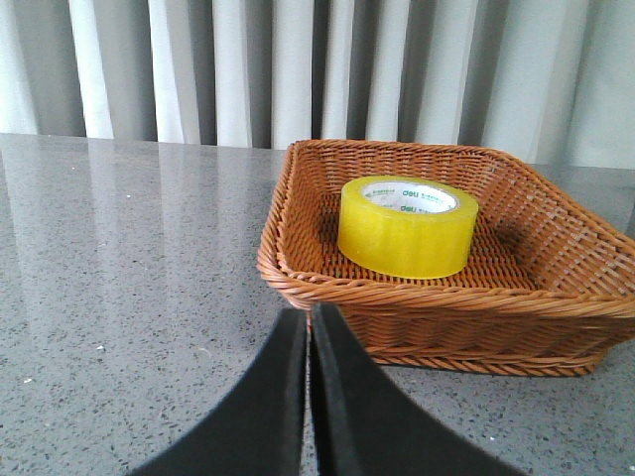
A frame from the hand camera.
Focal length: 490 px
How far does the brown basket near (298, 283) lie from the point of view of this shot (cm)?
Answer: 25.0 centimeters
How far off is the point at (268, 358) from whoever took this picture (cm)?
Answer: 8.8 centimeters
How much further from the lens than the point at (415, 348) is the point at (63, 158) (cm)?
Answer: 38.0 centimeters
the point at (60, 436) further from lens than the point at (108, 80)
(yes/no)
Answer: No
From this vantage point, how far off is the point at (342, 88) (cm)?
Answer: 73.7 centimeters
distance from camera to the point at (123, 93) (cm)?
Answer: 75.2 centimeters
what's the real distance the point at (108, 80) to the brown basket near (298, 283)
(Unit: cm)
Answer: 61.5 centimeters
